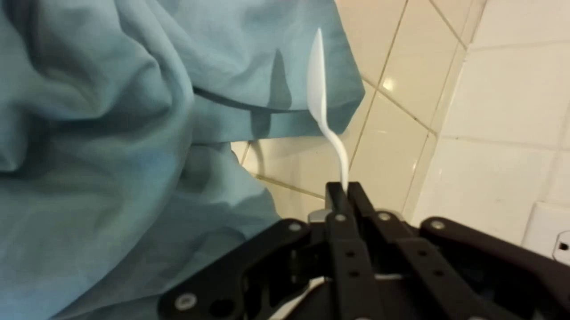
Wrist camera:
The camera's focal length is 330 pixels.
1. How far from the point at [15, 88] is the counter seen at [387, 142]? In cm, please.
30.3 centimetres
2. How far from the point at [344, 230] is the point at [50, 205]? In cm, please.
10.3 centimetres
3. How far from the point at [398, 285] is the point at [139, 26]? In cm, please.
12.1 centimetres
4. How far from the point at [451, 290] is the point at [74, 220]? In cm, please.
12.2 centimetres
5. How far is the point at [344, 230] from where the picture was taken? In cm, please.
11.7 centimetres
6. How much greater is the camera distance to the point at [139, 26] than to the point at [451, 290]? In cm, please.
3.6 centimetres
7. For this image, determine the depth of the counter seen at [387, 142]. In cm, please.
33.6 centimetres
